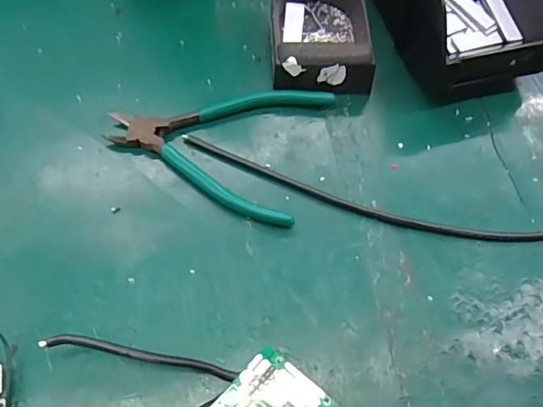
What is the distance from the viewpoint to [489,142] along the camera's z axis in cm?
35.8

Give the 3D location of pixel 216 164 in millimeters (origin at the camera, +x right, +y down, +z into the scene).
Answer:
(-39, -27, 346)

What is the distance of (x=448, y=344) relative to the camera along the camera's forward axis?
28.2 cm

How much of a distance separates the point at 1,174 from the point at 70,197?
0.050m

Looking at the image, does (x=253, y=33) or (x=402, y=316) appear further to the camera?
(x=253, y=33)

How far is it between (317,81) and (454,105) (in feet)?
0.362

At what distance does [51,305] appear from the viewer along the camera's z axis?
0.296 meters

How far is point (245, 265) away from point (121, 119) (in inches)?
5.77

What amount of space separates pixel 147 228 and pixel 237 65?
0.155 metres

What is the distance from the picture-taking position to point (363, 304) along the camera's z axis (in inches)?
11.64

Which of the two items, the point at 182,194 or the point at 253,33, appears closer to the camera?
the point at 182,194

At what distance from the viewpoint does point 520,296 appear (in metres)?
0.297

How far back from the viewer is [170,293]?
30.1 centimetres

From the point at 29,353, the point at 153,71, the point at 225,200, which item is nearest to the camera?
the point at 29,353

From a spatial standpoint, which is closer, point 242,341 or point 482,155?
point 242,341

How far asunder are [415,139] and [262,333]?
187 millimetres

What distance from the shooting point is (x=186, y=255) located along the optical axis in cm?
31.4

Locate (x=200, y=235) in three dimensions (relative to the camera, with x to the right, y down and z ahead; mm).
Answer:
(-47, 22, 321)

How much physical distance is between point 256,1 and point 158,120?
0.490ft

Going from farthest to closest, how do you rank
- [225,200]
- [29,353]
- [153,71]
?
[153,71]
[225,200]
[29,353]

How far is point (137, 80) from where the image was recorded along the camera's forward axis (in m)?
0.385

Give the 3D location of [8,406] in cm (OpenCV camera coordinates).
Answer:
(-14.7, 11.4, 26.2)

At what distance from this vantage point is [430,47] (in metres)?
0.347
